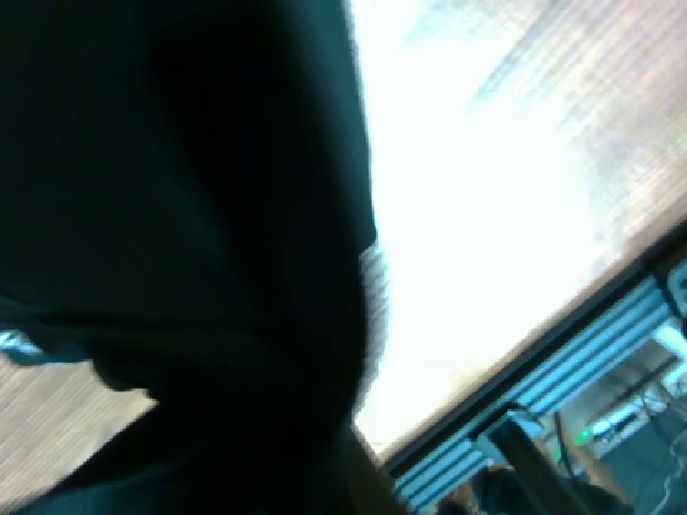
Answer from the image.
I want to know how far the spot at [116, 398] is from the camera. (in centimetres) Round it. Leave out the unit.

26

I want to know how far the spot at [103, 402] is from the camera. (in centimetres) Round it. Leave out the unit.

26

I want to know how far the spot at [232, 325] is from the camera. (in centimetres) Round it. Leave out the unit.

22

